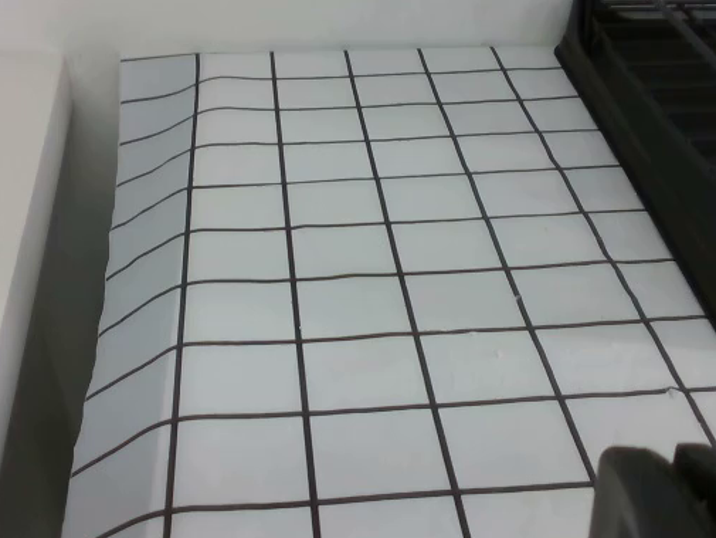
Depth reading at the spot at pixel (633, 320)?
=> Around 36.2 cm.
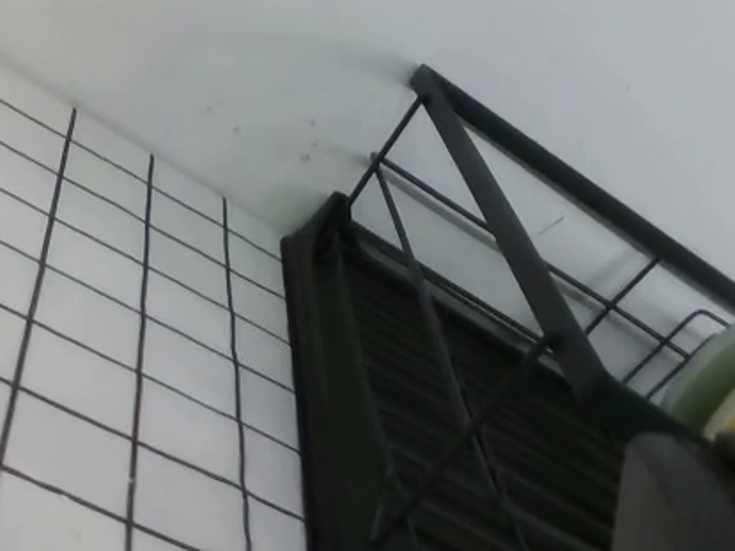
Depth reading at the spot at pixel (135, 20)?
=> Around 53.8 cm.
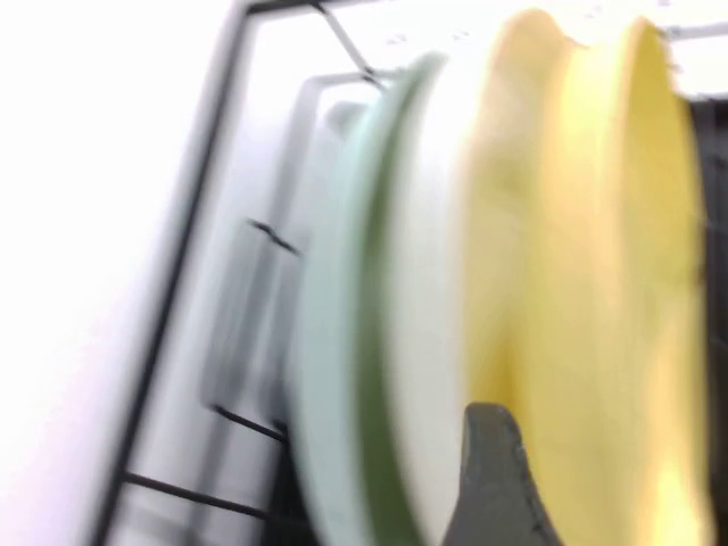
Depth reading at the spot at pixel (485, 408)?
=> Around 10.8 cm.
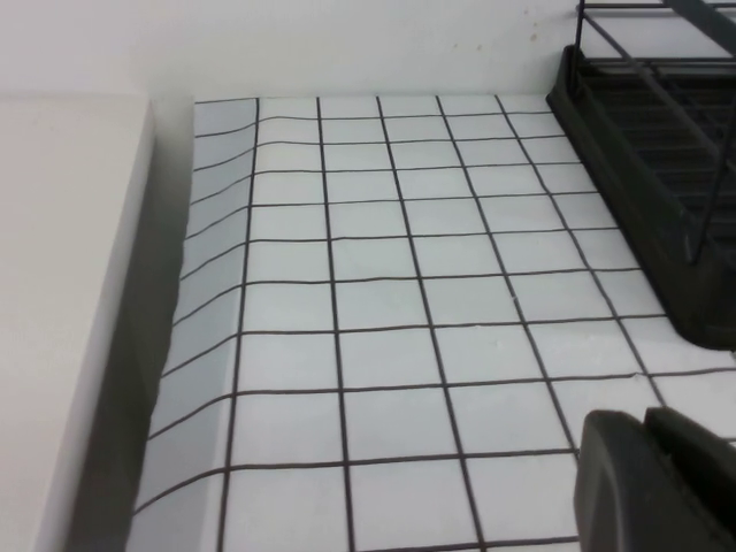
Depth reading at the spot at pixel (107, 320)?
=> Around 36.1 cm.
